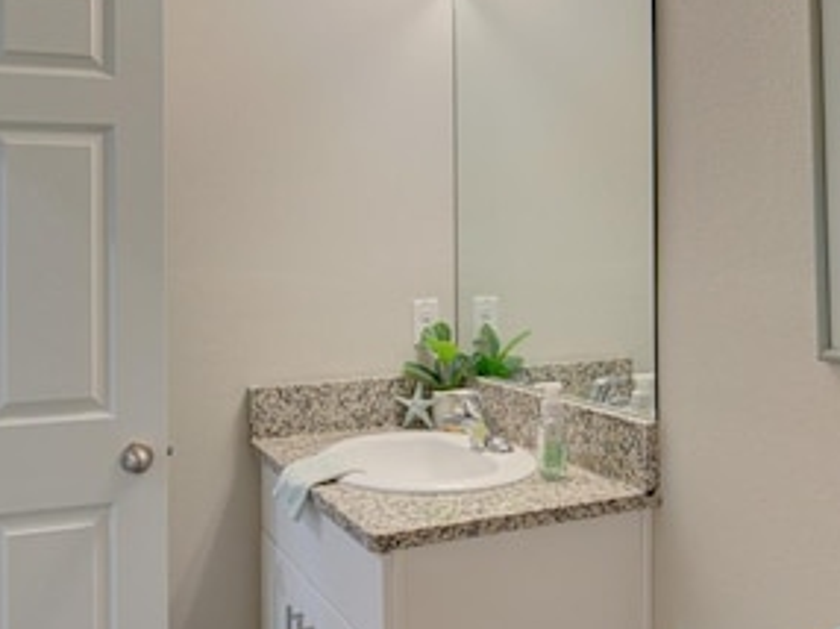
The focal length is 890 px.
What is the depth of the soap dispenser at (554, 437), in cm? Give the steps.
Opposite edges: (551, 382), (553, 480)
Physical span ≈ 19.9 cm
Apparent span = √((553 − 551)² + (480 − 382)²) = 98 px
Depth = focal length × physical span ÷ apparent span = 890 × 19.9 ÷ 98 = 180.7 cm
